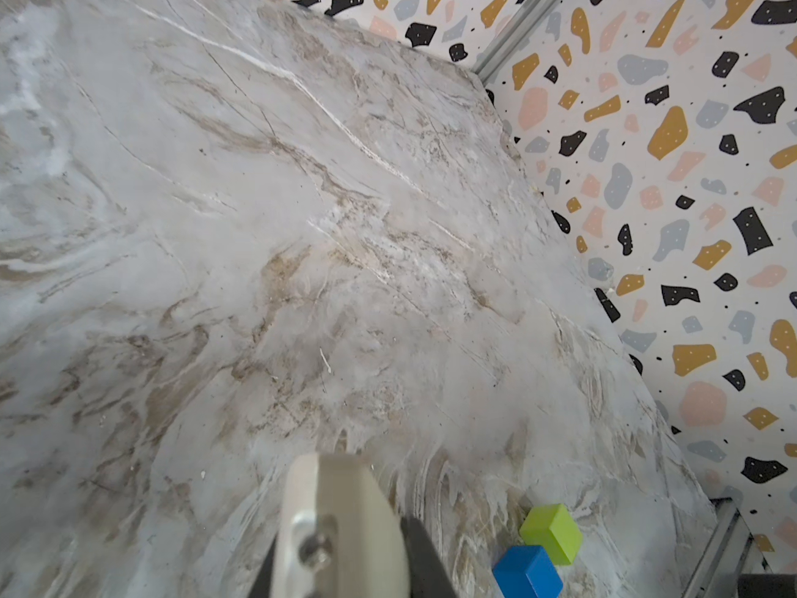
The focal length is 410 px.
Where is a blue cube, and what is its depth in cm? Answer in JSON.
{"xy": [530, 581], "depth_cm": 28.4}
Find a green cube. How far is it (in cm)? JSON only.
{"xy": [550, 531], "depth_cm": 31.3}
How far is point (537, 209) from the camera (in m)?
0.615
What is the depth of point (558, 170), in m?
0.685
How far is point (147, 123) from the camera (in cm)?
30.8
